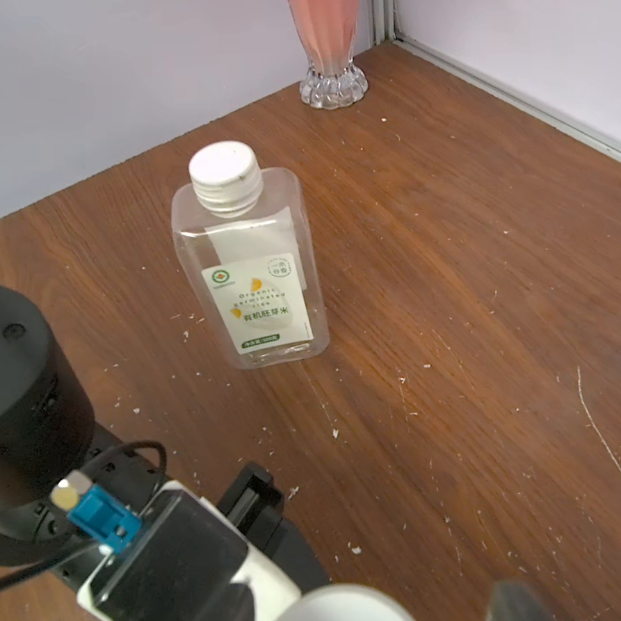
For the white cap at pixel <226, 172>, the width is four centimetres.
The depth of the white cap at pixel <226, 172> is twenty-seven centimetres.
